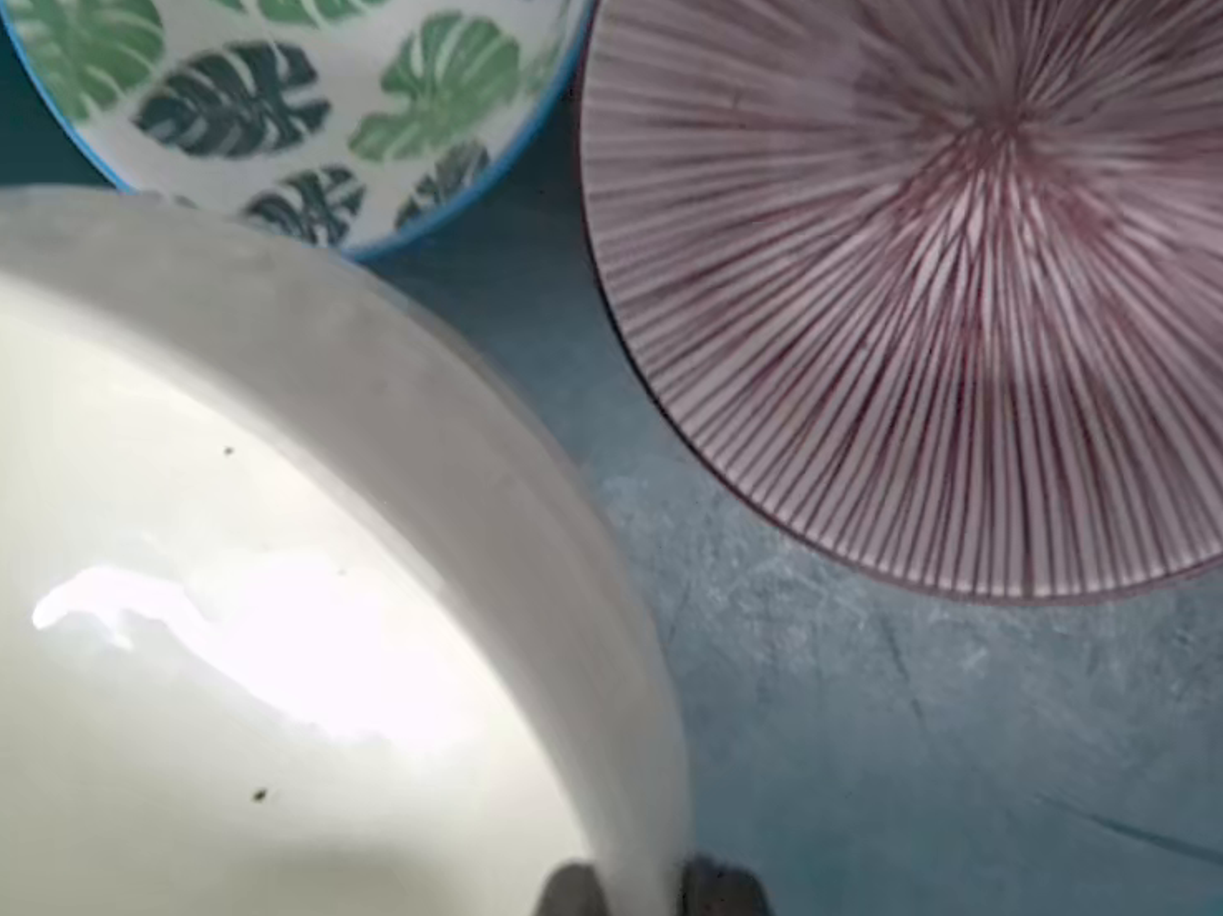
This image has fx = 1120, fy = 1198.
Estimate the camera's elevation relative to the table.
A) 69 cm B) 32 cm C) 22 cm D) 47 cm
C)
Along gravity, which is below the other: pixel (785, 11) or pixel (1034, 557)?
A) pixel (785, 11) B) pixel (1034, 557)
A)
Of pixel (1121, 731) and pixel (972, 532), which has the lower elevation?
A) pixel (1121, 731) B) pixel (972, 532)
A)
